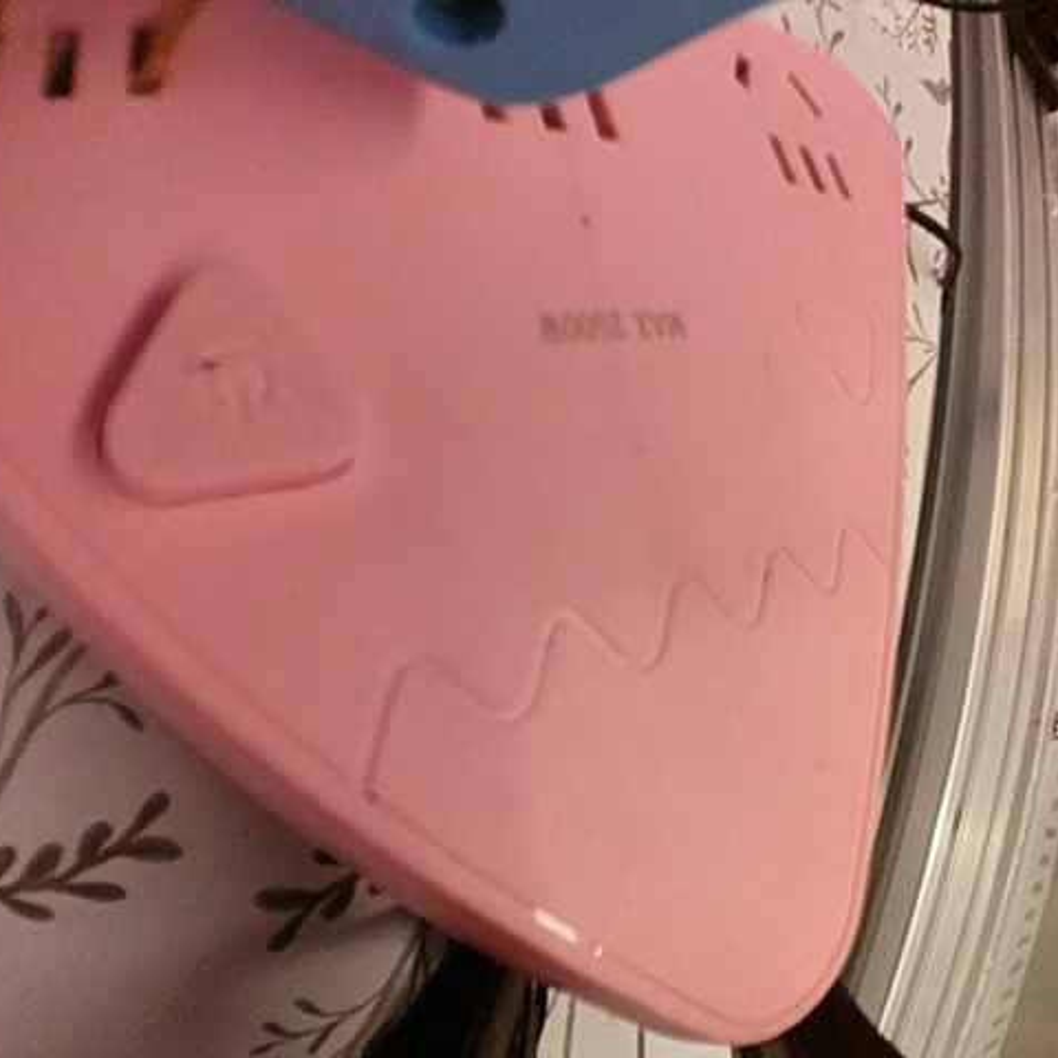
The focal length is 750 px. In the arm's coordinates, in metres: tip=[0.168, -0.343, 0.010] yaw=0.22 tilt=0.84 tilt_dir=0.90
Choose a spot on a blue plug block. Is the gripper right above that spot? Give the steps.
Blue plug block: at (492, 49)
Going straight down, the gripper lands at: (575, 876)
Offset right in the picture ≈ -0.044 m
Offset up in the picture ≈ 0.079 m
Picture right, in the arm's axes = (cos(yaw), sin(yaw)) = (cos(0.22), sin(0.22)) = (0.976, 0.218)
Picture up, in the arm's axes = (-sin(yaw), cos(yaw)) = (-0.218, 0.976)
Move = offset right * picture right + offset up * picture up = -0.044 * (0.976, 0.218) + 0.079 * (-0.218, 0.976) = (-0.060, 0.068) m
Target = tip + move = (0.168, -0.343) + (-0.060, 0.068) = (0.108, -0.275) m
Distance to move = sqrt((-0.060)^2 + 0.068^2) = 0.091 m
Lined up (within 0.02 m)? 0.091 >= 0.02, so no
